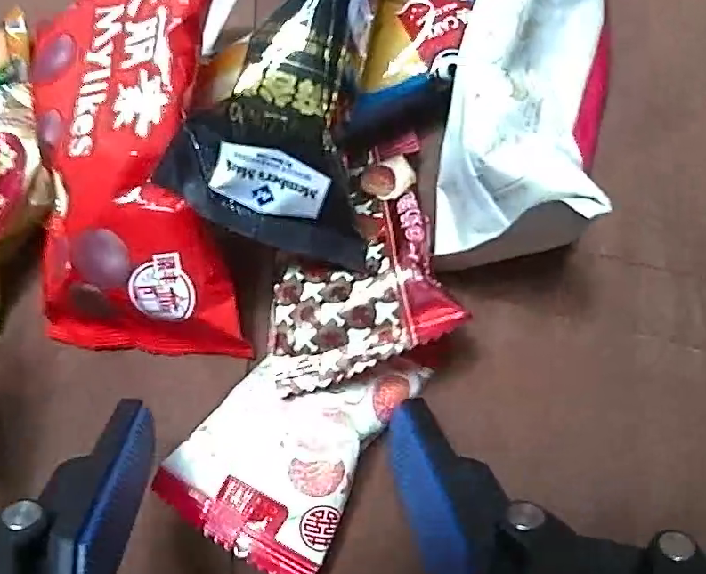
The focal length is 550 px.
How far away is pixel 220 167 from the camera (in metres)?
0.113

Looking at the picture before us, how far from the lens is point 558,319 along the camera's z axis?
0.135 m

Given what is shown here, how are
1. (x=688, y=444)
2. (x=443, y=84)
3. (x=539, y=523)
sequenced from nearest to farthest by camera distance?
(x=539, y=523) → (x=688, y=444) → (x=443, y=84)

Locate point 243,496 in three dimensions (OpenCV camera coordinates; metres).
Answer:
(-0.023, 0.047, 0.114)

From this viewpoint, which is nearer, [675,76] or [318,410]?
[318,410]

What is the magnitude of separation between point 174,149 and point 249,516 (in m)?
0.084

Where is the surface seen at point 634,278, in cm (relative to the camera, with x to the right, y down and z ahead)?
(7.7, -0.2, 13.5)

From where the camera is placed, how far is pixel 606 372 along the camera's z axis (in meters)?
0.127

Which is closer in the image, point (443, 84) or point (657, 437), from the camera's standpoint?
point (657, 437)

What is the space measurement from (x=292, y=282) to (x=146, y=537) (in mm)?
80

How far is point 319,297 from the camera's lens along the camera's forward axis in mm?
124

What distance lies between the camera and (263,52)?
0.114 meters

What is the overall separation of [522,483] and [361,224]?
0.073 meters

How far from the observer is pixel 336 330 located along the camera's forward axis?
0.399 ft

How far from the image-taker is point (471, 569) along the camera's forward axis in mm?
71

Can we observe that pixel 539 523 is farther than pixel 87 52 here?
No

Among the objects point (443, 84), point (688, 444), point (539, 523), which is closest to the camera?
point (539, 523)

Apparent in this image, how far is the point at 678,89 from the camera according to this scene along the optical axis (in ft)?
0.507

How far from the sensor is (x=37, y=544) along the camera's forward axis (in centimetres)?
6.6

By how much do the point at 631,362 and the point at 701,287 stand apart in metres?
0.031

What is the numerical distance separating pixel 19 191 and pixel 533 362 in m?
0.165

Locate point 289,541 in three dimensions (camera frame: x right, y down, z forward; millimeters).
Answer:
(-12, 57, 112)

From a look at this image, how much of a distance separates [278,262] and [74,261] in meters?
0.053
